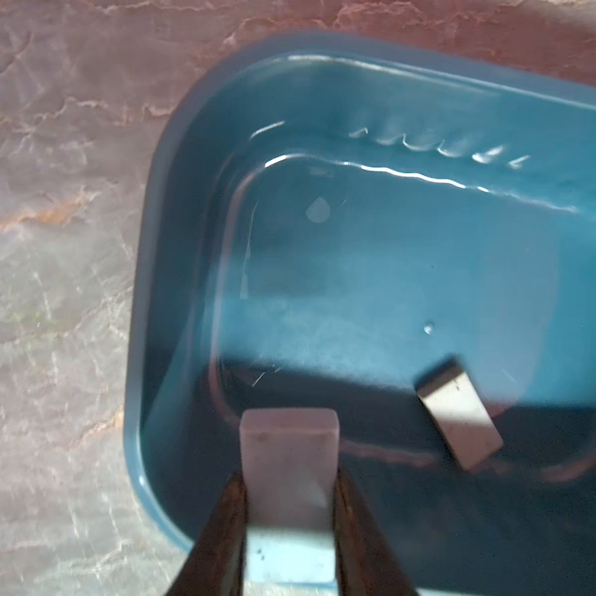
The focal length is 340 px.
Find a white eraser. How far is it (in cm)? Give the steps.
Position in the image: (451, 398)
Edges: (437, 376), (485, 459)
Size in pixels = sqrt((485 - 437)^2 + (459 - 376)^2) = 96 px
Actual size: about 4.8 cm
Distance from the camera = focal length * actual size / size in pixels = 340 * 4.8 / 96 = 17.0 cm
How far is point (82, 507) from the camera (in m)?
0.18
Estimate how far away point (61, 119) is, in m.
0.15
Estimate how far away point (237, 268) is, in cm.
16.0
